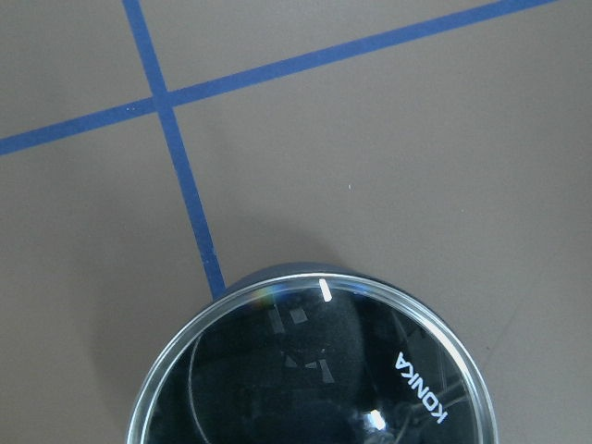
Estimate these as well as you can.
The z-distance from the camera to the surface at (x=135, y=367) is two hundred eighty-four millimetres.
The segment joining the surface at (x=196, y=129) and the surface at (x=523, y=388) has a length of two hundred eighty-eight millimetres.
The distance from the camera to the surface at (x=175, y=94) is two hundred eighty-two millimetres.
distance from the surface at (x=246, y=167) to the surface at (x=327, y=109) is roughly sixty-seven millimetres
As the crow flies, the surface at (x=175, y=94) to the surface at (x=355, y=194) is one hundred thirty-six millimetres.
